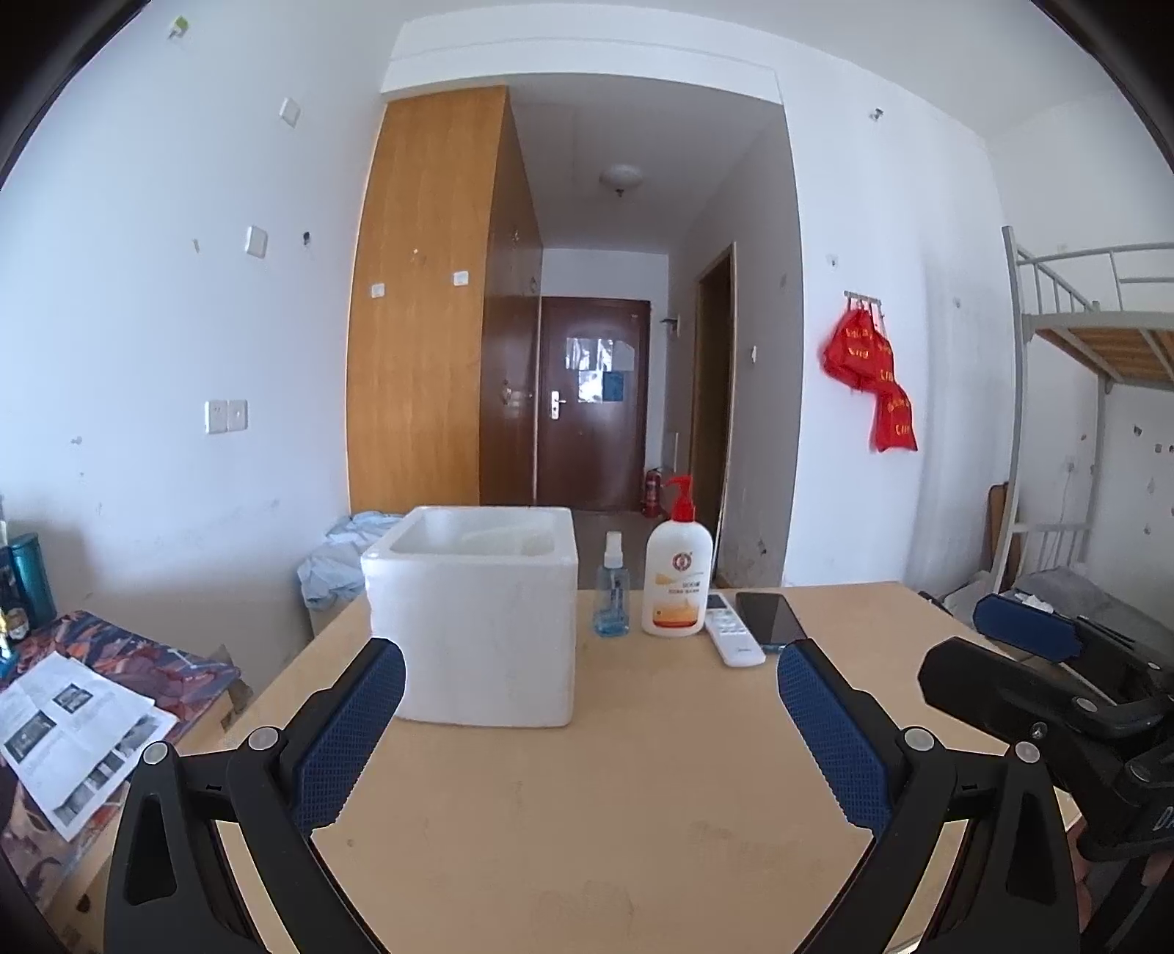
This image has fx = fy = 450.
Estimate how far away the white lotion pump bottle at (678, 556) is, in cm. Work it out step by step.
Physical size: about 19.8 cm
Opposite edges: (672, 636), (686, 474)
Apparent size = sqrt((686 - 672)^2 + (636 - 474)^2) = 163 px
Distance = focal length * physical size / apparent size = 450 * 19.8 / 163 = 54.7 cm
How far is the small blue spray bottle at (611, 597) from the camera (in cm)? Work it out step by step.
Physical size: about 13.1 cm
Opposite edges: (611, 635), (612, 531)
Apparent size = sqrt((612 - 611)^2 + (635 - 531)^2) = 104 px
Distance = focal length * physical size / apparent size = 450 * 13.1 / 104 = 56.7 cm
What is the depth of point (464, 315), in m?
1.61
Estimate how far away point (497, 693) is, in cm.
35.7
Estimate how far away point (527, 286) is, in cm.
295.5
